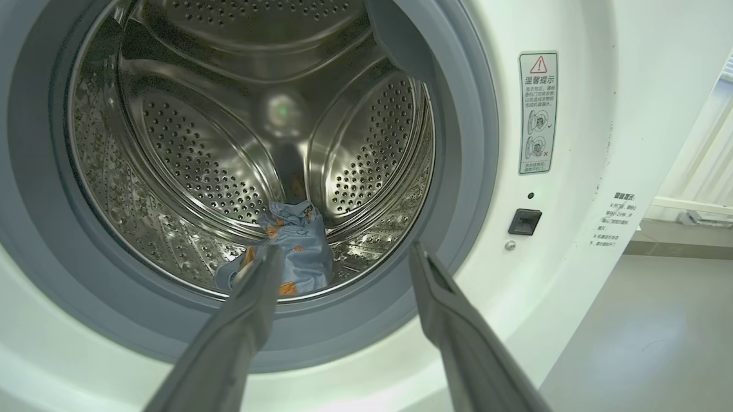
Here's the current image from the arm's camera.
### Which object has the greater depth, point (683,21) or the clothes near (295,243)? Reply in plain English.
It would be the clothes near (295,243).

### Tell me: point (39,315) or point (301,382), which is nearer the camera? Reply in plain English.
Point (39,315).

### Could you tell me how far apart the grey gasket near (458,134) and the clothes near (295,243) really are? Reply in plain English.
The distance is about 299mm.

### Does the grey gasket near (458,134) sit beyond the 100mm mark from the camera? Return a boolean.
True

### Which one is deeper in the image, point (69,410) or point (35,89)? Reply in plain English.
Point (69,410) is deeper.

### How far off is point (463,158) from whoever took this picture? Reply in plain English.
Somewhere near 213mm.

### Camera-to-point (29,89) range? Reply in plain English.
Approximately 160mm.

